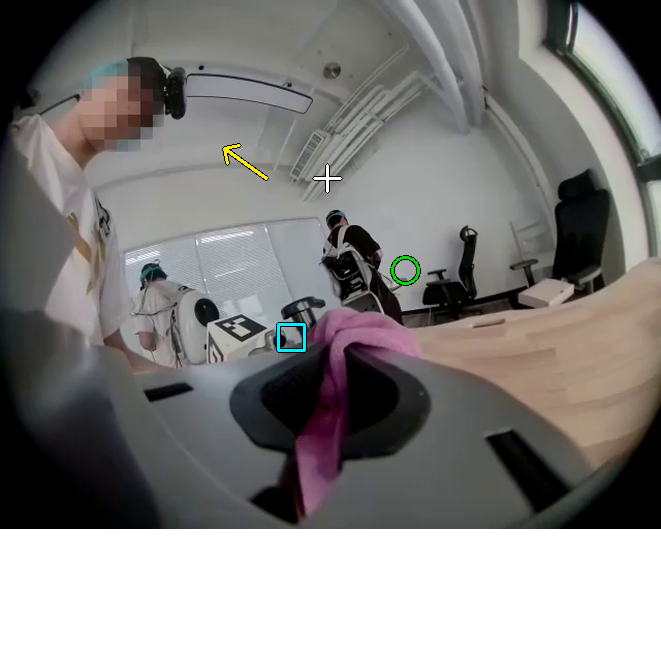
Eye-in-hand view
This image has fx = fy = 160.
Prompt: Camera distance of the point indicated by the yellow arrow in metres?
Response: 1.86 metres.

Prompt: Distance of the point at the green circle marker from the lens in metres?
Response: 2.26 metres.

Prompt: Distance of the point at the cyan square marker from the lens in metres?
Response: 2.23 metres.

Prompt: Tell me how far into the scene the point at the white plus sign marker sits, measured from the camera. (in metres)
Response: 2.55 metres.

